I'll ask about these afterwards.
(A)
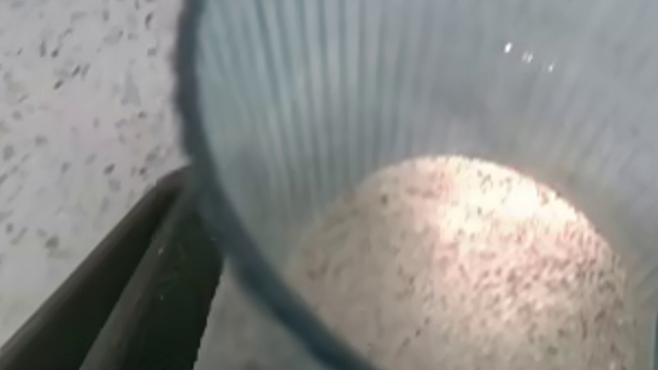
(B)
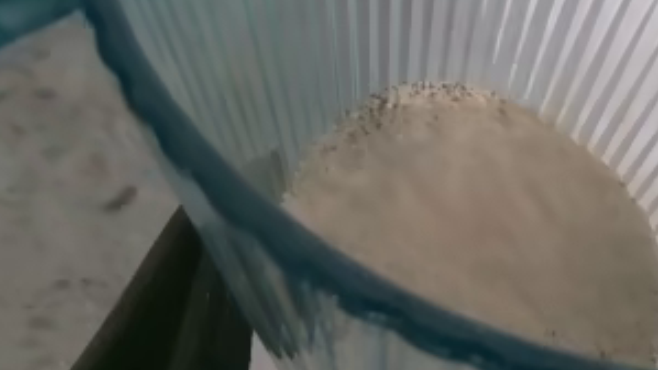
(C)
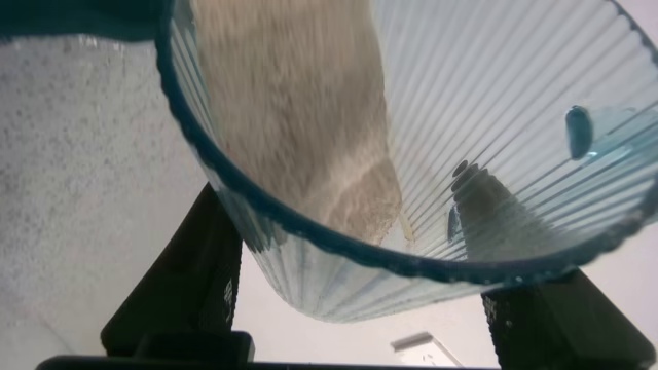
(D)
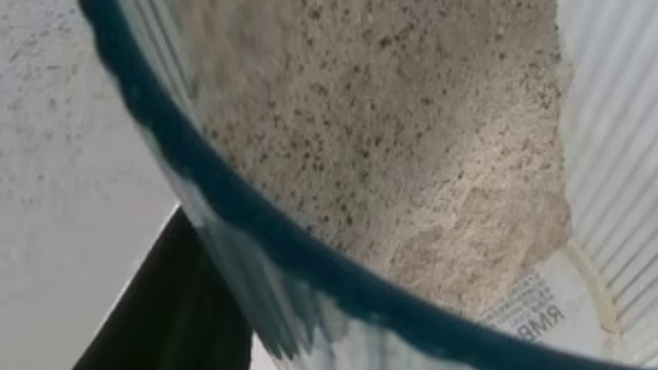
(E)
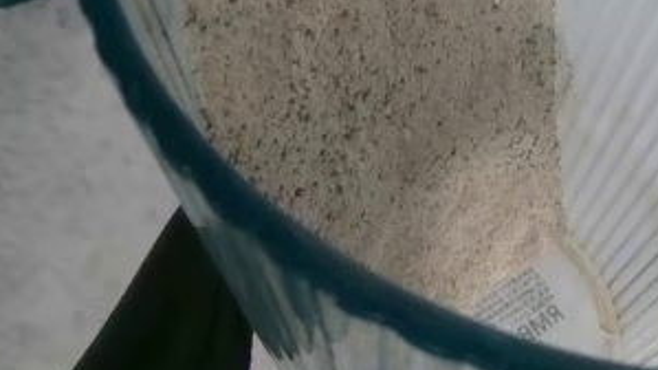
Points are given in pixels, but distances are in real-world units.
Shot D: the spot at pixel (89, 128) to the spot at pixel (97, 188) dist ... 8.1 centimeters
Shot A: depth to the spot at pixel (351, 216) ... 17.5 centimeters
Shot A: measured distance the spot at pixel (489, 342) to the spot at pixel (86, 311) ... 9.9 centimeters
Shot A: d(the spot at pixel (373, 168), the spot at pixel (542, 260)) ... 4.7 centimeters
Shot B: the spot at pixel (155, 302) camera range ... 8.9 centimeters
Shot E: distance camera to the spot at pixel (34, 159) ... 24.0 centimeters
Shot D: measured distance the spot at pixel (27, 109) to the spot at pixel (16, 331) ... 30.4 centimeters
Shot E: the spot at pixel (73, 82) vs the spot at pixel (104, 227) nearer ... the spot at pixel (73, 82)
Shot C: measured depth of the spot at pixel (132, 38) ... 18.9 centimeters
